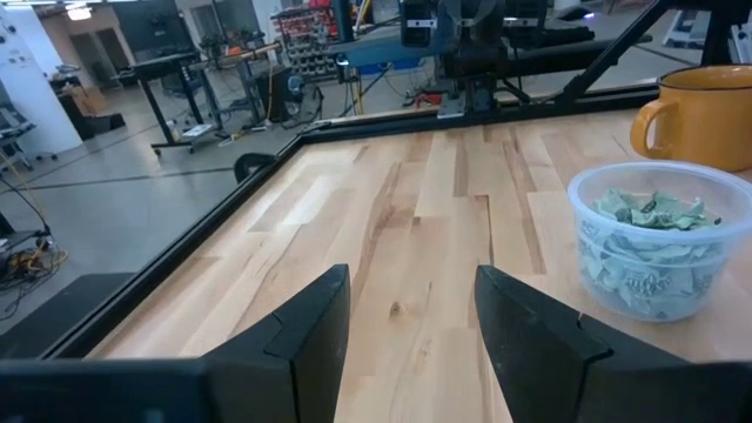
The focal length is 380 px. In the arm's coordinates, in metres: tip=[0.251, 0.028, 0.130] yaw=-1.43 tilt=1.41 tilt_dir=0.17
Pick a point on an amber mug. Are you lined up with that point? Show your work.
Amber mug: at (700, 109)
Where the gripper would land, going straight down: below the picture
Gap right in the picture ≈ 0.282 m
Gap up in the picture ≈ 0.271 m
Picture right, in the arm's axes = (cos(yaw), sin(yaw)) = (cos(-1.43), sin(-1.43)) = (0.140, -0.990)
Picture up, in the arm's axes = (-sin(yaw), cos(yaw)) = (0.990, 0.140)
Move = gap right × picture right + gap up × picture up = 0.282 × (0.140, -0.990) + 0.271 × (0.990, 0.140) = (0.308, -0.241) m
New position = tip + move = (0.251, 0.028) + (0.308, -0.241) = (0.559, -0.213) m
Distance to move = √(0.308² + (-0.241)²) = 0.391 m
Lined up (within 0.02 m)? 0.391 ≥ 0.02, so no
